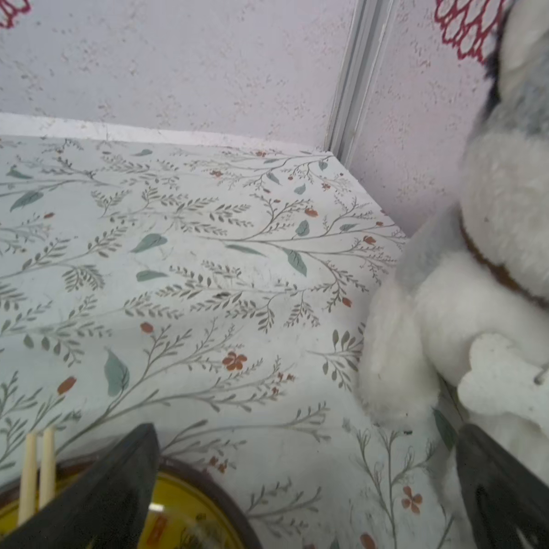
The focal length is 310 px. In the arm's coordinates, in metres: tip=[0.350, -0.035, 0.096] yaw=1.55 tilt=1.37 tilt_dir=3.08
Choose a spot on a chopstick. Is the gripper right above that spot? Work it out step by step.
Chopstick: at (48, 460)
Going straight down, the gripper lands at: (276, 535)
Gap right in the image ~ -0.109 m
Gap up in the image ~ 0.016 m
Image right, in the arm's axes = (cos(yaw), sin(yaw)) = (cos(1.55), sin(1.55)) = (0.021, 1.000)
Image up, in the arm's axes = (-sin(yaw), cos(yaw)) = (-1.000, 0.021)
Move = gap right * image right + gap up * image up = -0.109 * (0.021, 1.000) + 0.016 * (-1.000, 0.021) = (-0.018, -0.109) m
Target = tip + move = (0.350, -0.035) + (-0.018, -0.109) = (0.332, -0.144) m
Length of the move = sqrt((-0.018)**2 + (-0.109)**2) = 0.110 m
Lined up (within 0.02 m)? 0.110 >= 0.02, so no
